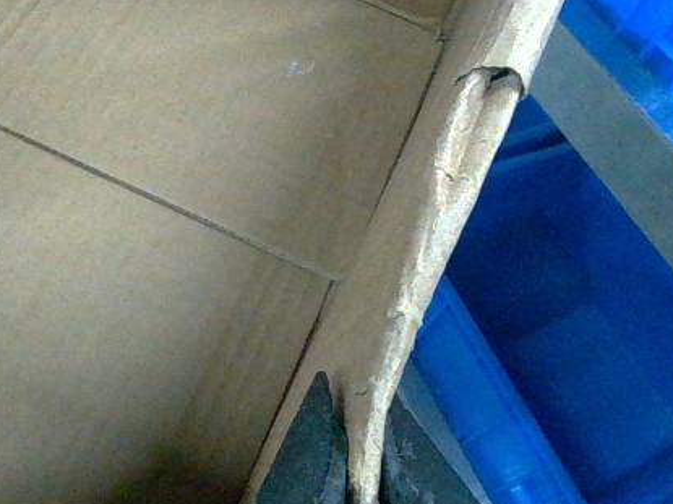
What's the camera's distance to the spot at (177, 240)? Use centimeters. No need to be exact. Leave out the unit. 27
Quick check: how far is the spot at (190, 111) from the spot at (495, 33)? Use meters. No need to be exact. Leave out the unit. 0.21
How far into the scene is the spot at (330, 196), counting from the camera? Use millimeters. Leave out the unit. 291
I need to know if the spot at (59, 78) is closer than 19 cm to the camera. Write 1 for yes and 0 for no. 0
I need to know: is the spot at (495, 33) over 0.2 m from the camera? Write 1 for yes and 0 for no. 0
